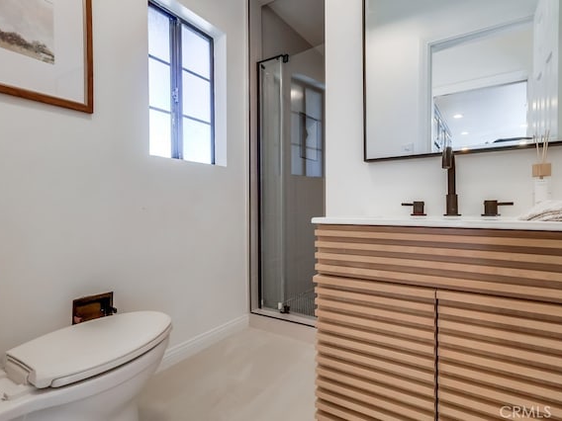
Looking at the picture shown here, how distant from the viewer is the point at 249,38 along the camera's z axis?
7.59ft

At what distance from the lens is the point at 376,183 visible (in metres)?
1.52

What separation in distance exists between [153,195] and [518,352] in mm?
1675

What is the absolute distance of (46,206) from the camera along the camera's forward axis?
1.31 m

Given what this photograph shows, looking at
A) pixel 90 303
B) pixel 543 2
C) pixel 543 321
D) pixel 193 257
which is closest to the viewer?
pixel 543 321

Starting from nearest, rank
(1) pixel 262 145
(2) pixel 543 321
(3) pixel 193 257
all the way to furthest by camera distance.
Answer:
(2) pixel 543 321
(3) pixel 193 257
(1) pixel 262 145

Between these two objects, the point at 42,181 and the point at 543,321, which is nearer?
the point at 543,321

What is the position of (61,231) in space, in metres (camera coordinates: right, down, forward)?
(-0.94, 0.09, 1.35)

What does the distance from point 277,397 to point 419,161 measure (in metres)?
1.30

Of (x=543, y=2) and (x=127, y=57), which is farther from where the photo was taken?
(x=127, y=57)

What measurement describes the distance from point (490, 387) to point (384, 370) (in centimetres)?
29

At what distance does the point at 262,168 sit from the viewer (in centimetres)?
238

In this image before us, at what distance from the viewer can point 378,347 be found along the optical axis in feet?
3.30

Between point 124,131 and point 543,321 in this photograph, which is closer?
point 543,321

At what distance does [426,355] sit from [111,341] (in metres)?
1.05

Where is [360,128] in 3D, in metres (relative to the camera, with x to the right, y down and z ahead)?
(0.41, -0.42, 1.57)

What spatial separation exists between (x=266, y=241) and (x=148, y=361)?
4.53 feet

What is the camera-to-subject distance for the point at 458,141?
129cm

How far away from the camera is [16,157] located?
1.23m

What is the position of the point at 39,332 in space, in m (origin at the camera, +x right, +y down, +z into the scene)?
(-0.99, 0.50, 1.30)

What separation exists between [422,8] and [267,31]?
1.45 meters

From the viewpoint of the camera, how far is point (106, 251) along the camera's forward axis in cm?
151

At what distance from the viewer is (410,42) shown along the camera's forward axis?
1408mm
